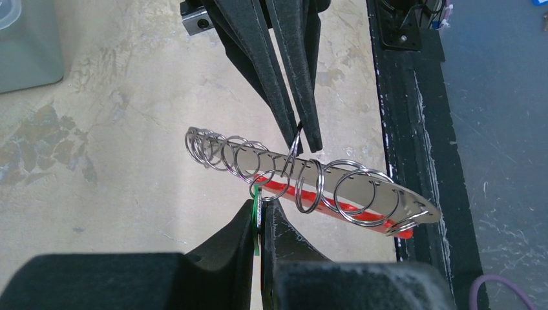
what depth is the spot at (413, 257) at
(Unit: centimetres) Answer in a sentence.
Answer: It's roughly 35.0 centimeters from the lens.
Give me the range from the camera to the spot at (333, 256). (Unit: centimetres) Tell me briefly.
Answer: About 33.7 centimeters from the camera.
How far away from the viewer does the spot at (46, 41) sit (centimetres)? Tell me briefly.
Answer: Close to 30.3 centimeters.
